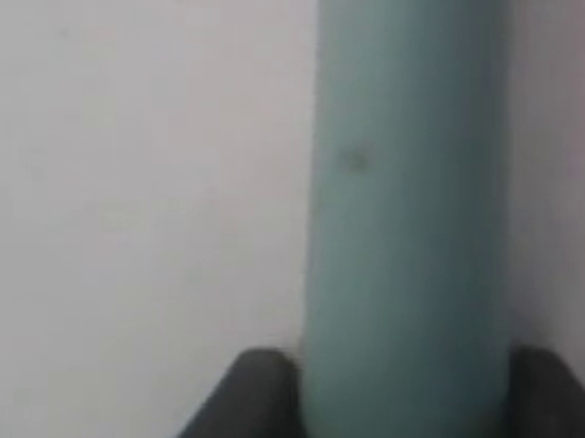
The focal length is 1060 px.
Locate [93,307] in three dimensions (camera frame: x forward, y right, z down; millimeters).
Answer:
(113, -20, 9)

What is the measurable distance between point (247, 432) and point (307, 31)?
37mm

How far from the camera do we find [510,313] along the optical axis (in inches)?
4.39

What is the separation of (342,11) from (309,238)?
0.023m

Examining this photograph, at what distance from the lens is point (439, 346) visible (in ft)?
0.326

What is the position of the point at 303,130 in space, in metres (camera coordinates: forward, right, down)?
(0.104, 0.001, -0.009)

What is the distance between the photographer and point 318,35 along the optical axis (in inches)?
3.86

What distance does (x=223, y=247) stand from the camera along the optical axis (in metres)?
0.110

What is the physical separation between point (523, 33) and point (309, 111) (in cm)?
2.2

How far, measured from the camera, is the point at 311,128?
104 mm

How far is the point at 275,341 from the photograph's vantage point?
114 millimetres

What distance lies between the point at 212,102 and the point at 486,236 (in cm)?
2.9

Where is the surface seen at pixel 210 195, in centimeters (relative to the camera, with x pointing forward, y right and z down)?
(10.7, -0.8, -0.2)

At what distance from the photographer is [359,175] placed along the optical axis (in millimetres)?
98

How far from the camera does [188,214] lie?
0.108 m

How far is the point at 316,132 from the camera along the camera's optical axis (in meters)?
0.101

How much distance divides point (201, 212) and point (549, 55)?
3.8 centimetres
